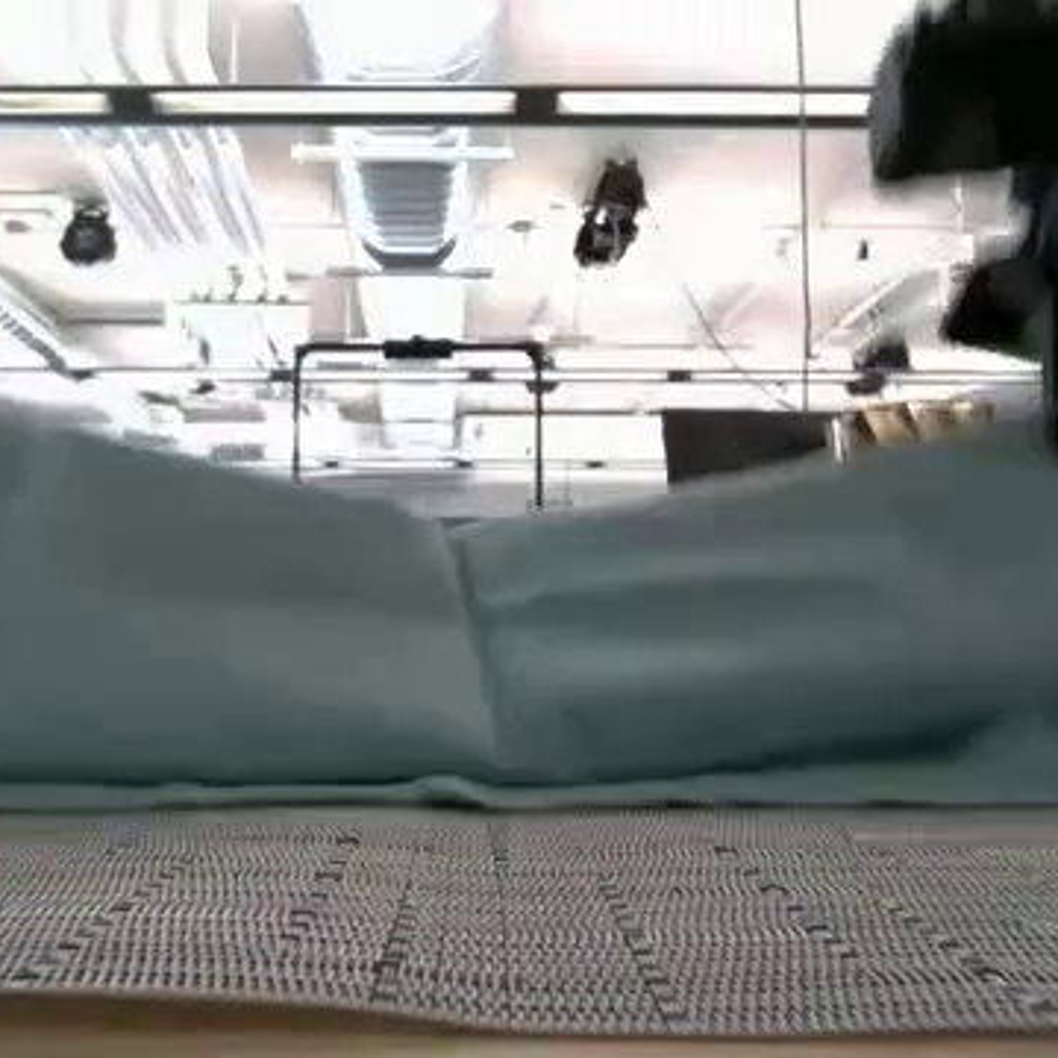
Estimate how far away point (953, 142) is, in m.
0.300
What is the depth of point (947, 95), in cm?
28.4
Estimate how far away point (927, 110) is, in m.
0.284
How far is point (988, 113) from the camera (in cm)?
28.7
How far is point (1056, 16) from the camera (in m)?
0.264
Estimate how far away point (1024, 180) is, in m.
0.317
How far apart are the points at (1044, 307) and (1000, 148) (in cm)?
5.2
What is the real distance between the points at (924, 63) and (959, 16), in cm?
1.6
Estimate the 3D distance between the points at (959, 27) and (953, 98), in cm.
2.1
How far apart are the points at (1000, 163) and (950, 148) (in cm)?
2.1
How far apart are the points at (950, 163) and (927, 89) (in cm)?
3.4
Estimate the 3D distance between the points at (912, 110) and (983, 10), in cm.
2.9
